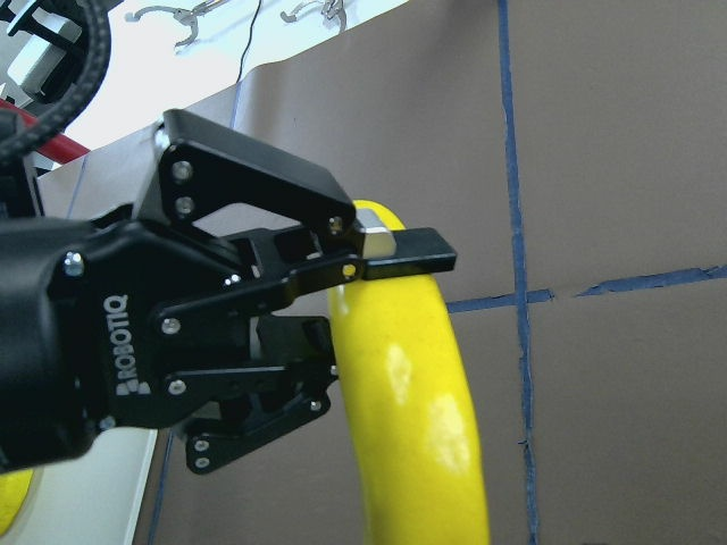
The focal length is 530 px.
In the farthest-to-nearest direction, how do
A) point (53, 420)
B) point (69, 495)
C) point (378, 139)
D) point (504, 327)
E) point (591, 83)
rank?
point (69, 495)
point (378, 139)
point (591, 83)
point (504, 327)
point (53, 420)

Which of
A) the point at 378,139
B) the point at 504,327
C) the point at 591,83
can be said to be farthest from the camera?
the point at 378,139

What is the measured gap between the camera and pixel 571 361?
384 millimetres

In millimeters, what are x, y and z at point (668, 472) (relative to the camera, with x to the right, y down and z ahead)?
(190, 127, 328)

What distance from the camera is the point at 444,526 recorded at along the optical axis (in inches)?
5.63

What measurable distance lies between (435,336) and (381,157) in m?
0.42

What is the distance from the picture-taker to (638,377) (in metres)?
0.36

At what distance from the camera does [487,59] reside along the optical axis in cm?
53.2

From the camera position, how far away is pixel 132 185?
841 millimetres

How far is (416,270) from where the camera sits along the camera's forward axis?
0.18m

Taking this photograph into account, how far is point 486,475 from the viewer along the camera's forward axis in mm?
388

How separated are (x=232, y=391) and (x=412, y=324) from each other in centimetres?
6.3

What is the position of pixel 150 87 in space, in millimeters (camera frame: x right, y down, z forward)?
(-474, -405, 1161)

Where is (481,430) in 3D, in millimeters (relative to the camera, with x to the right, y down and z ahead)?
(89, 122, 401)

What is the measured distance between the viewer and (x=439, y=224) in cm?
49.2

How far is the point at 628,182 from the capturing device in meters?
0.41

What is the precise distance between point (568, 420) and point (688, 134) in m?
0.23

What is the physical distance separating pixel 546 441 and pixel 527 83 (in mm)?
323

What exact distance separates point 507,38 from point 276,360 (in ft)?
1.55

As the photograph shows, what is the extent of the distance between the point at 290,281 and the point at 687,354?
30.3 cm

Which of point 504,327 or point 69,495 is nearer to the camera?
point 504,327

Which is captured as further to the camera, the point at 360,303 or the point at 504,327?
the point at 504,327

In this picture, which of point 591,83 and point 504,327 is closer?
point 504,327
